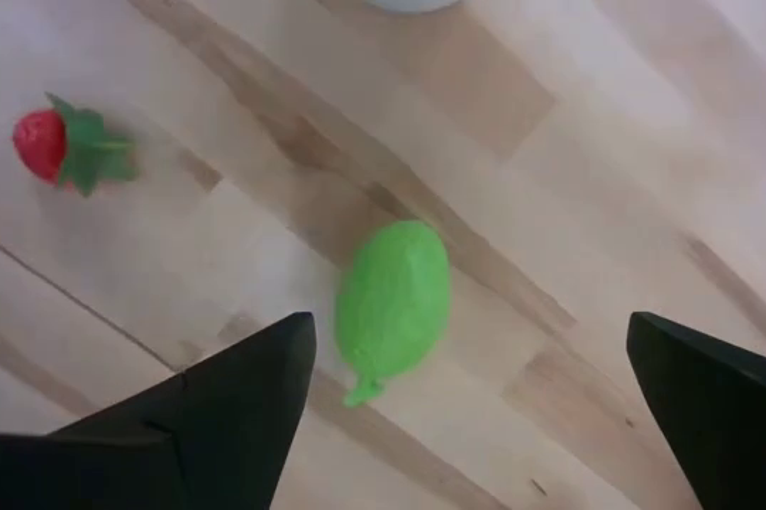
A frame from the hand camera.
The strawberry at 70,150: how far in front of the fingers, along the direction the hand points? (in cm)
Roughly 8.5 centimeters.
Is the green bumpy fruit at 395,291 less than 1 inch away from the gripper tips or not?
No
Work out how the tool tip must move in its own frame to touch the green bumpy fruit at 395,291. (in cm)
Go 2.9 centimeters left, 2.1 centimeters down and 6.8 centimeters forward.
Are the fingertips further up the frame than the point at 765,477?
Yes.
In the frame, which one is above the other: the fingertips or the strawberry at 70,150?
The strawberry at 70,150 appears above the fingertips in the frame.
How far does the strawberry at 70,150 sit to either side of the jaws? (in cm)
Maybe 15.6 centimeters left.
